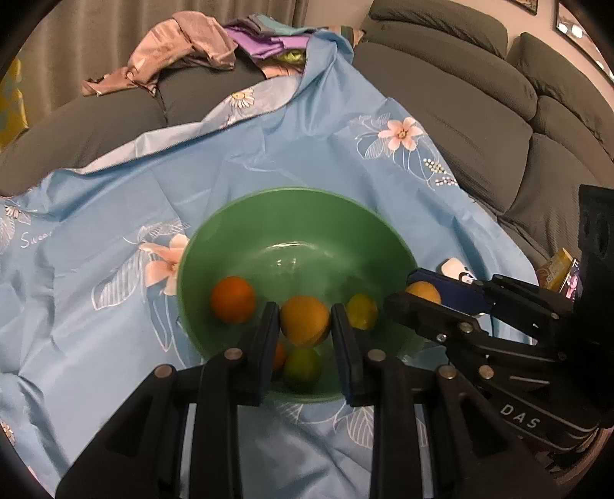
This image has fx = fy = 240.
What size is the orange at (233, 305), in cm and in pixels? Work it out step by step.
True size ≈ 4.5 cm
Opposite edges: (233, 276), (233, 324)
Apparent size = 324 - 276 = 48 px
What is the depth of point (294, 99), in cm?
49.1
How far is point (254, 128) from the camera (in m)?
0.432
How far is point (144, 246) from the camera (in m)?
0.226
